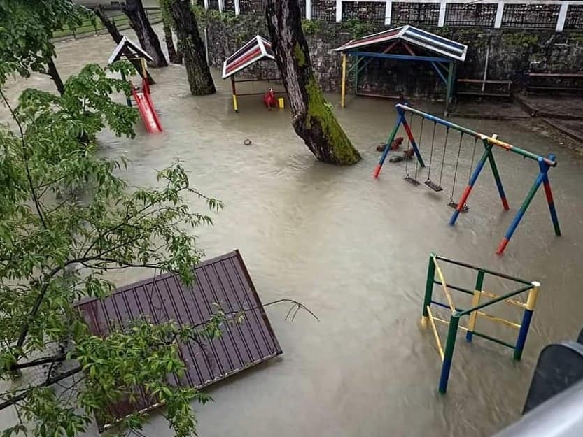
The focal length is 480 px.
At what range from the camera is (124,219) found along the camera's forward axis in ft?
11.3

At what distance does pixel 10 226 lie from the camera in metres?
2.84

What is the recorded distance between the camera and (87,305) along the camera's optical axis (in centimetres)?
512

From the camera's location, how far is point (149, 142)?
11270 millimetres

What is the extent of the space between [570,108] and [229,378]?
35.7 ft

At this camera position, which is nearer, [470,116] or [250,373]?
[250,373]

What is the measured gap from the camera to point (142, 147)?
11.1 m

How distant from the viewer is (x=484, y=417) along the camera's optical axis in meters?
4.62

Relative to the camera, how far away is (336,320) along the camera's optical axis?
5.85 metres

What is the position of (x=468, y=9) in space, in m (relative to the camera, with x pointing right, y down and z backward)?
(4.75, -5.61, -12.82)

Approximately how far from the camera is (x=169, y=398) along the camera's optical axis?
263 cm

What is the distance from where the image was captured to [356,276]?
21.6ft

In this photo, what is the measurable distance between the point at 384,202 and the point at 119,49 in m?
9.17

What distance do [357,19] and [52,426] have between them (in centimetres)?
1367

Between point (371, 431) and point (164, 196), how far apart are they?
296 centimetres

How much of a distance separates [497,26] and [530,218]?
23.7 feet

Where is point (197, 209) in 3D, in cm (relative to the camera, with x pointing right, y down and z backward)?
(-161, -16, -830)

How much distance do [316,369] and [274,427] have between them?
81 cm

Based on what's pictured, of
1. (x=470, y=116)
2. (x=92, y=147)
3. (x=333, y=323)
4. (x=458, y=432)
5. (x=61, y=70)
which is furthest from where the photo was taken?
(x=61, y=70)

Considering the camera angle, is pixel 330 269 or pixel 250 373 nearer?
pixel 250 373

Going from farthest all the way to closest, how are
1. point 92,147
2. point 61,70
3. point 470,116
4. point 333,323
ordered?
point 61,70
point 470,116
point 333,323
point 92,147

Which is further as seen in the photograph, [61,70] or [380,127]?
[61,70]

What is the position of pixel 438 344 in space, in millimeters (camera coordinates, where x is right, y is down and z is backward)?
(1530, 1311, -4982)
